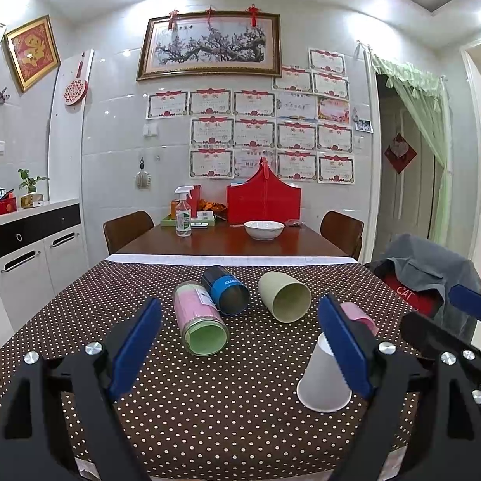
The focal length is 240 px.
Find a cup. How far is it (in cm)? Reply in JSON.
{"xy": [276, 291], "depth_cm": 39.1}
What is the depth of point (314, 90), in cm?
132.8
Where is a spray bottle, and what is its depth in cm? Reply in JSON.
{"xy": [183, 210], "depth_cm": 99.9}
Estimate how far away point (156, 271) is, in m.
0.628
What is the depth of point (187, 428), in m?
0.193
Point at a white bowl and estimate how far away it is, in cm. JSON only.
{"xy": [261, 229], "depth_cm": 93.3}
